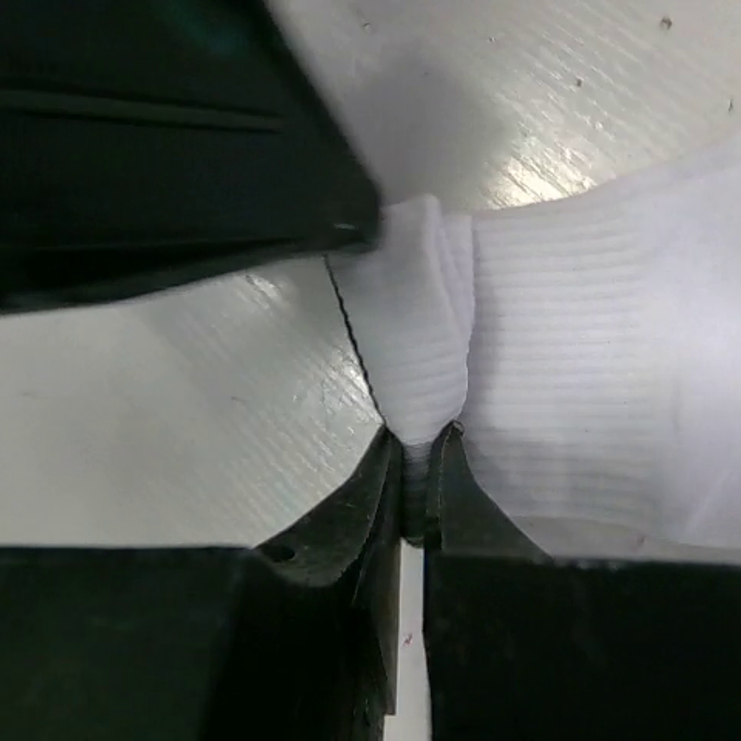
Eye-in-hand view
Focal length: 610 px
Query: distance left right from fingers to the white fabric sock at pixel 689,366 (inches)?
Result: Measured left/right from the fingertips, the white fabric sock at pixel 689,366 sits 2.4 in to the right.
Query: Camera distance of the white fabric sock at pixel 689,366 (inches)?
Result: From the lens, the white fabric sock at pixel 689,366 is about 5.4 in away.
